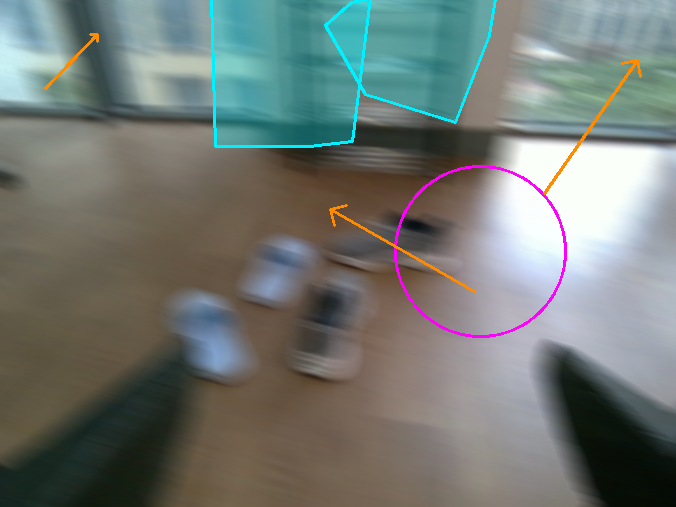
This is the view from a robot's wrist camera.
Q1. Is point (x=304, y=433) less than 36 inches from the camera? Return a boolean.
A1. true

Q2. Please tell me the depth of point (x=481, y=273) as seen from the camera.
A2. 39.6 inches

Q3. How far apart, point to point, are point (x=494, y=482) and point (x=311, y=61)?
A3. 53.5 inches

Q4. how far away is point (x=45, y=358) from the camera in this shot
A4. 30.2 inches

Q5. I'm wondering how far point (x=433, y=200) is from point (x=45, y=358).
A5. 42.3 inches

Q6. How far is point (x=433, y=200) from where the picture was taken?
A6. 52.3 inches

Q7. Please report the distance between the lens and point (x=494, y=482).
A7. 23.2 inches

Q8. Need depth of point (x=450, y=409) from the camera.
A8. 27.1 inches

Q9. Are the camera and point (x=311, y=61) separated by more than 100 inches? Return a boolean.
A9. false

